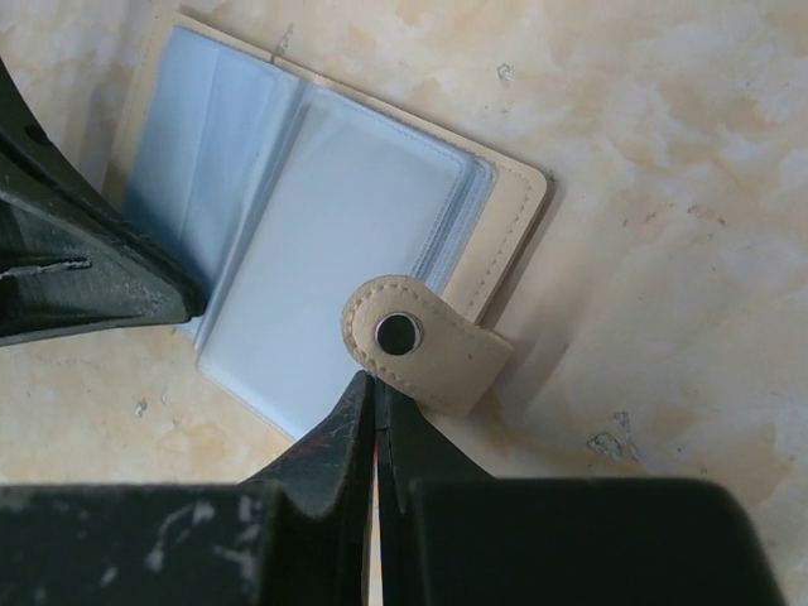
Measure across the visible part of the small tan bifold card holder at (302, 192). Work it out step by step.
Physical size ≈ 10.7 cm
Edge pixels: (240, 398), (369, 96)
Size in the image = √((369 - 240)² + (398 - 96)²) = 328 px
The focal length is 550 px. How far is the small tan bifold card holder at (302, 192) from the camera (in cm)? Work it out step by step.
Distance from the camera = focal length × physical size / size in the image = 550 × 10.7 / 328 = 17.9 cm
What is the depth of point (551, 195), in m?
0.134
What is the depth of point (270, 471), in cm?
8.2
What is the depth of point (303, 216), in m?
0.173
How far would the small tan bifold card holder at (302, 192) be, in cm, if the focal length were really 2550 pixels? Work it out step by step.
Distance from the camera = focal length × physical size / size in the image = 2550 × 10.7 / 328 = 83.2 cm
